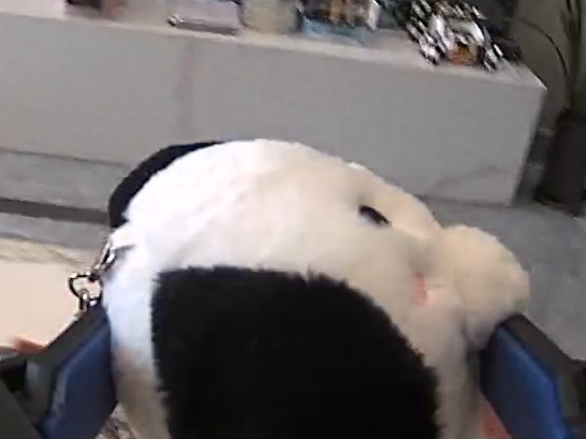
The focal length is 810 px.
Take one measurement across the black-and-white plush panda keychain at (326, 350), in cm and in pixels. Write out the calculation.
Real size ≈ 5.9 cm
Opposite edges: (105, 275), (480, 403)
Apparent size = √((480 - 105)² + (403 - 275)²) = 396 px
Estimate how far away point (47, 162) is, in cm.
161.1
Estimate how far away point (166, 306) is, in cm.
10.8
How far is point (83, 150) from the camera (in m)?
1.632
